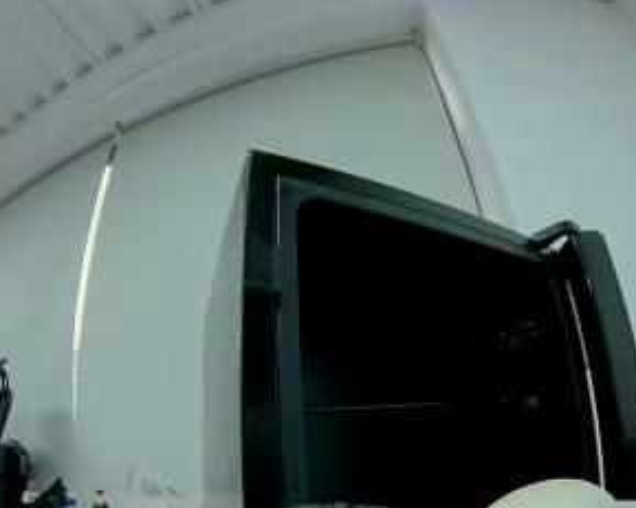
Depth reading at the point at 78,414 in meters? Digits only. Answer: 1.22
quick check: the point at 205,45 or the point at 38,192 closer to cam? Answer: point at 205,45
What's the camera's distance to the point at 75,366 in meters? Digits only. Answer: 1.35
I want to know how far the point at 113,199 is from the camera. (Unit: meters) Digits only. Answer: 1.79
At what distance from the camera does the point at 353,199 appear in meters? Digits only. Answer: 0.26
Would the point at 141,199 be more than 4 metres from the camera in this shot? Answer: no
